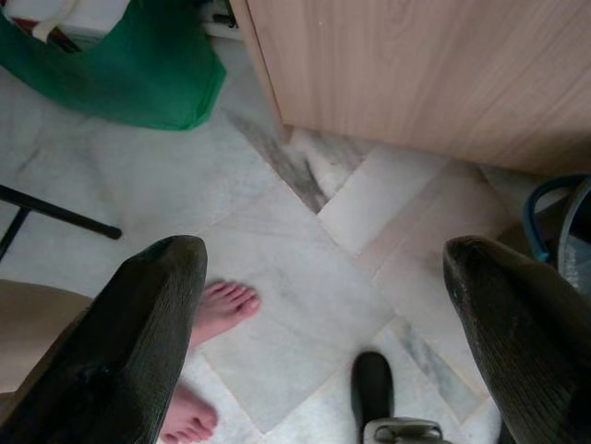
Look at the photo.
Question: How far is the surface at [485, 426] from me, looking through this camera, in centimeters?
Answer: The surface at [485, 426] sits about 61 cm away.

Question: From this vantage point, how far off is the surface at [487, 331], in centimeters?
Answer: The camera is 8 cm from the surface at [487, 331].

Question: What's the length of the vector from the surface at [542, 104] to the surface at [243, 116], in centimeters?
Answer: That's roughly 53 cm.

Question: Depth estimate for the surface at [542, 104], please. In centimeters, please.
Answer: Looks like 41 cm.

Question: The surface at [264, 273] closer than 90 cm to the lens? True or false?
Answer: true

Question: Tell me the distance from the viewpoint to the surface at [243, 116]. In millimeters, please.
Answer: That's 762 mm.

